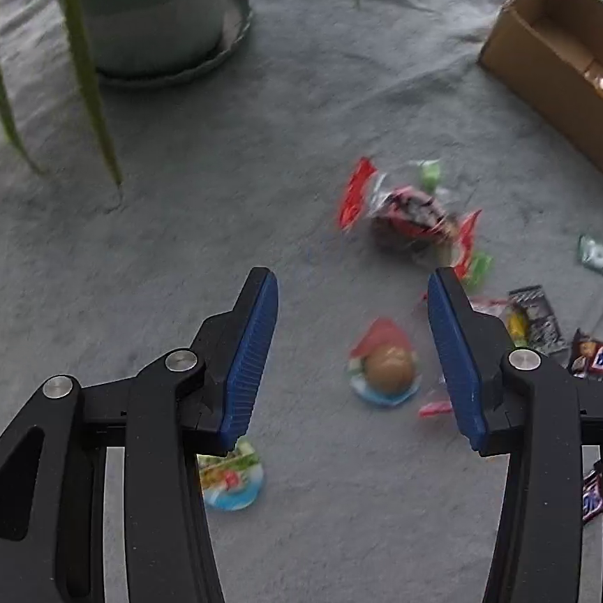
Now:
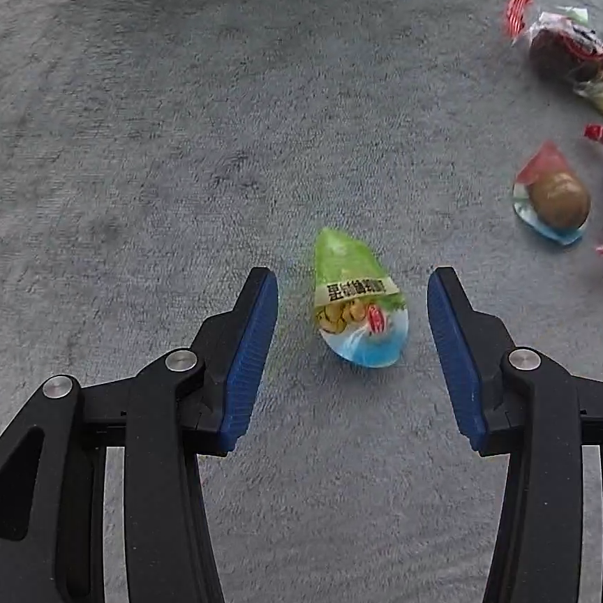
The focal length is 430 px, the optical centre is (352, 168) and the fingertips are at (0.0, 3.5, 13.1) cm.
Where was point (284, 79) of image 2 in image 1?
[157, 287]
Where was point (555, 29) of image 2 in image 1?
[386, 215]
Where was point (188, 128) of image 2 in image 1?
[92, 334]
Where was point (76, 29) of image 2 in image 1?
out of view
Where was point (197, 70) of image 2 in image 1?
[92, 281]
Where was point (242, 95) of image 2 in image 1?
[127, 304]
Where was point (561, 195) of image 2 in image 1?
[385, 371]
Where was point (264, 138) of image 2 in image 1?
[146, 341]
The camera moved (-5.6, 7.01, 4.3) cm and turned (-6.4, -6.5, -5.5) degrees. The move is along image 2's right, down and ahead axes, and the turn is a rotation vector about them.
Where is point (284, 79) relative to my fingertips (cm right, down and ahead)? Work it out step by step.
In image 1: (157, 287)
Lens distortion: too large to triangulate
Depth by eye ~ 18.3 cm
Right of the camera ~ -3.0 cm
Down from the camera ~ -3.9 cm
From the fingertips = (right, down, depth) - fingertips = (-3.0, -3.9, 18.3) - (0.0, 3.5, 13.1) = (-3.0, -7.4, 5.2) cm
Would the fingertips close on that exact spot? no
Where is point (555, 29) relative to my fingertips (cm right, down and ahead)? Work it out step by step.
In image 1: (386, 215)
Lens distortion: too large to triangulate
Depth by eye ~ 18.9 cm
Right of the camera ~ 10.2 cm
Down from the camera ~ -6.9 cm
From the fingertips = (right, down, depth) - fingertips = (10.2, -6.9, 18.9) - (0.0, 3.5, 13.1) = (10.2, -10.4, 5.8) cm
Would the fingertips close on that exact spot? no
